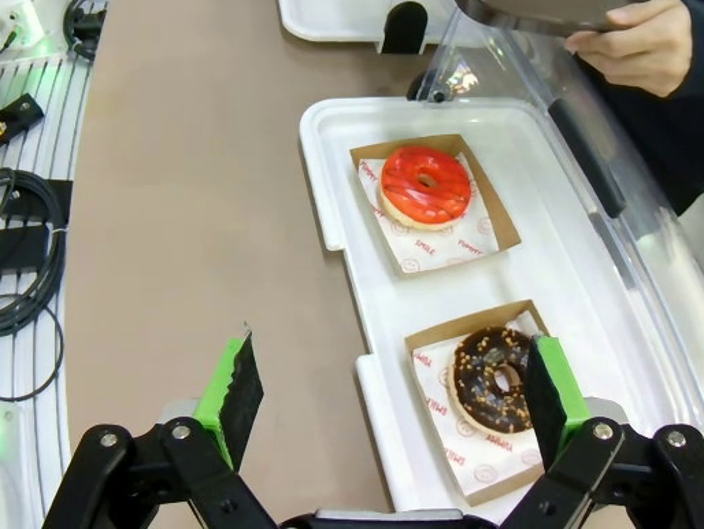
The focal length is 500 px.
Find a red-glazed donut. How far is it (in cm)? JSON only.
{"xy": [425, 182], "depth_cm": 47.6}
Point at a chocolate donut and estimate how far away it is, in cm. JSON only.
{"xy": [495, 351], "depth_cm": 39.2}
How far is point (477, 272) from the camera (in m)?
0.465
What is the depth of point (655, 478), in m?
0.078
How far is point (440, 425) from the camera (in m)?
0.370
